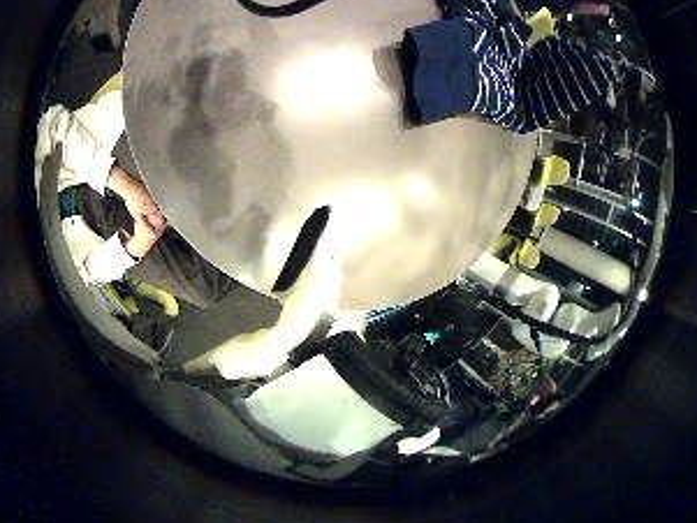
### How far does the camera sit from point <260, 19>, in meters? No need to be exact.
Maybe 0.03 meters.

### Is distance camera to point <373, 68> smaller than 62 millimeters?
no

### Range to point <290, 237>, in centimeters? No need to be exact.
That's 16 centimeters.

